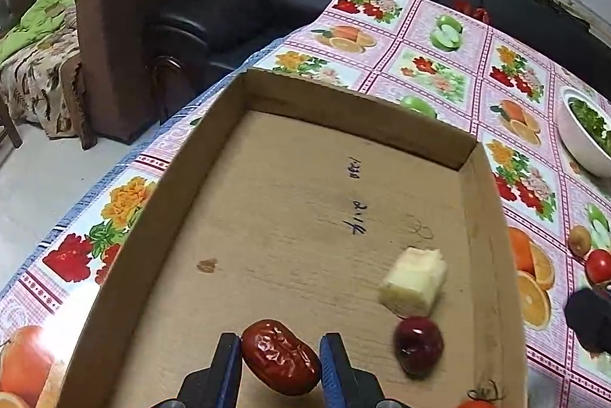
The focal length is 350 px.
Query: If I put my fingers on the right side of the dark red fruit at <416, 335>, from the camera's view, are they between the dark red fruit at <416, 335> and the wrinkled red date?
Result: No.
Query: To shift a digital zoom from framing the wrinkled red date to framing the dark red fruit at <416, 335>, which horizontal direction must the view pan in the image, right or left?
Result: Right.
